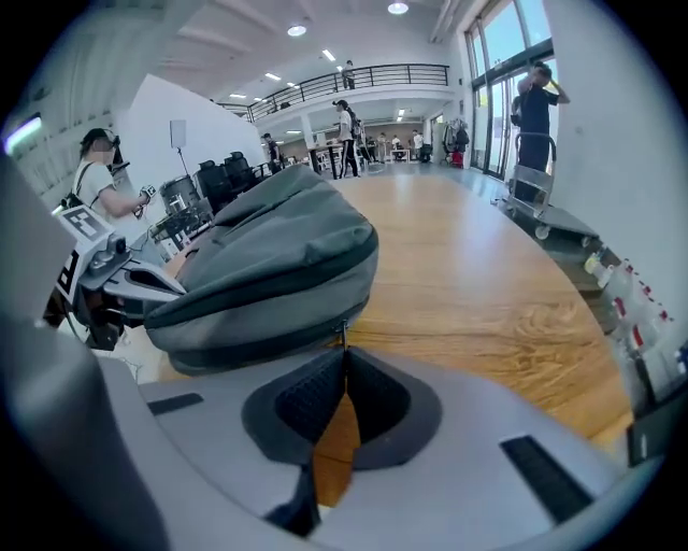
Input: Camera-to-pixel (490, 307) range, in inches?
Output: 5.7 inches
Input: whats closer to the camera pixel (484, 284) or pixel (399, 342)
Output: pixel (399, 342)
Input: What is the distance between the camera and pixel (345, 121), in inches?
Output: 87.7 inches
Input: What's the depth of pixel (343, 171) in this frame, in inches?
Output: 111.2 inches
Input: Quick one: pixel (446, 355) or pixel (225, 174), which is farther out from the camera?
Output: pixel (225, 174)
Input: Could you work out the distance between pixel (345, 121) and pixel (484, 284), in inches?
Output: 130.0 inches
